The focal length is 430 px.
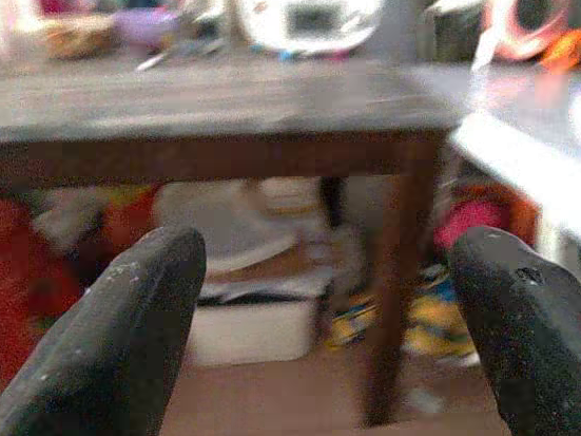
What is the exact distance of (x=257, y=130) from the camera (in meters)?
0.509

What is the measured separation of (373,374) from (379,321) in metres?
0.133

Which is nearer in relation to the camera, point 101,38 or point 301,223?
point 101,38

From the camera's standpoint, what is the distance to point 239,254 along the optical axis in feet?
3.137

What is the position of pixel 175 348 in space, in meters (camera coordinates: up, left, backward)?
(-0.025, 0.022, -0.081)

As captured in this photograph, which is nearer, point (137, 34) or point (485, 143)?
point (485, 143)

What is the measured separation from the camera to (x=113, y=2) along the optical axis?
0.988 m

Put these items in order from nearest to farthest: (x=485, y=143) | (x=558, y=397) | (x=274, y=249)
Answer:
(x=558, y=397) < (x=485, y=143) < (x=274, y=249)

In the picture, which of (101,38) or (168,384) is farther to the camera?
(101,38)

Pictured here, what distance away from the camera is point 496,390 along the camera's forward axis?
77mm

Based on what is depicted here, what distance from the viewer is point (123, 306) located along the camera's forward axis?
0.216ft

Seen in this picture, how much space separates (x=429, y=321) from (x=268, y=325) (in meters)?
0.352

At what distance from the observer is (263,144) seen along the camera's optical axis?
1.742 ft

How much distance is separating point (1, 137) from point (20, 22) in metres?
0.350

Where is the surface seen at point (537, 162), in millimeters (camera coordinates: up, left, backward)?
(53, -235, -403)

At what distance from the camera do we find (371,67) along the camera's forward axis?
0.766 metres

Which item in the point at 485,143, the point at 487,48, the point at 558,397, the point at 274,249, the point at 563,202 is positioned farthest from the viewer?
the point at 274,249

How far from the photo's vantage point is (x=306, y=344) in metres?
1.032

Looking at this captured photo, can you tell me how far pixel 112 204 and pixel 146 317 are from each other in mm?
1098

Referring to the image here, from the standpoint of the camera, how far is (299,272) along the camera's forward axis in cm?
94.6

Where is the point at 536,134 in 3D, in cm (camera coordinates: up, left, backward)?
(9.0, -26.6, -45.9)

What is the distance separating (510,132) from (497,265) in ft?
1.469

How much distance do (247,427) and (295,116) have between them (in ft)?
2.258
